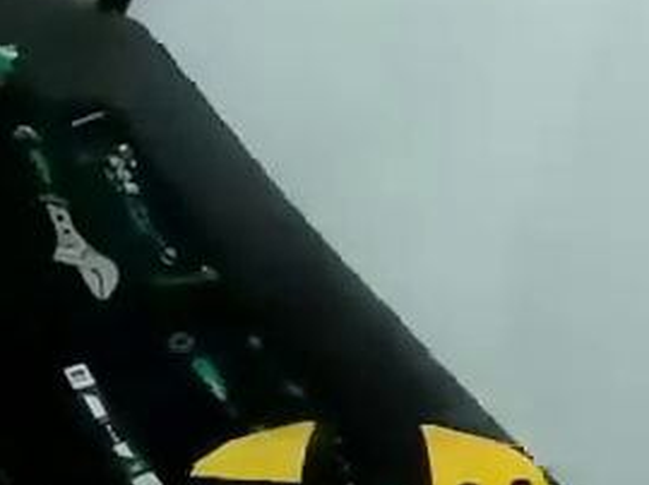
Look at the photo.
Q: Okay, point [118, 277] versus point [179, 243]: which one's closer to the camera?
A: Point [118, 277].
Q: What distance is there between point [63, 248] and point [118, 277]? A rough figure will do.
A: 0.05m.
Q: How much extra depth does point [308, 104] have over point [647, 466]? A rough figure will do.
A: 0.23m.
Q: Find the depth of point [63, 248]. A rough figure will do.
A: 0.35m.
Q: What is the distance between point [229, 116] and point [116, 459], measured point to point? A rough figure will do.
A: 0.63m.
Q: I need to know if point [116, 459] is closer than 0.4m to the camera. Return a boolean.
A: True
